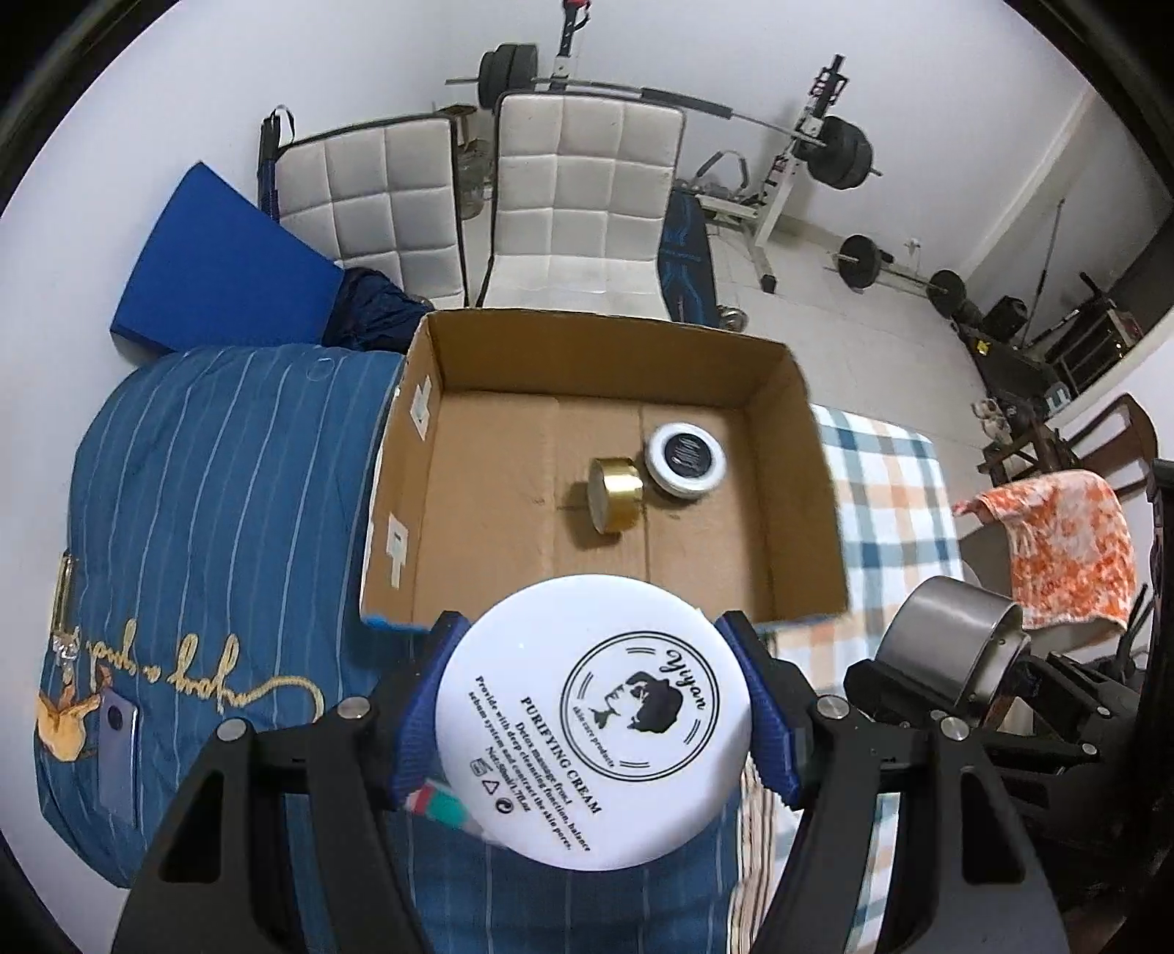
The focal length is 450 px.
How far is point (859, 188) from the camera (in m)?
1.523
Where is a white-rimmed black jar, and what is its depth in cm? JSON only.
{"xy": [686, 461], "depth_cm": 39.0}
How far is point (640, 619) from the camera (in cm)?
8.8
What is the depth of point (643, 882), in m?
0.271
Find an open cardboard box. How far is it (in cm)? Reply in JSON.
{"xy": [829, 529], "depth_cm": 31.0}
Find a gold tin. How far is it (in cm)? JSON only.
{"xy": [614, 503], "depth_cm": 34.1}
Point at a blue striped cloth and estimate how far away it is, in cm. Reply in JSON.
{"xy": [205, 514], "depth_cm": 32.1}
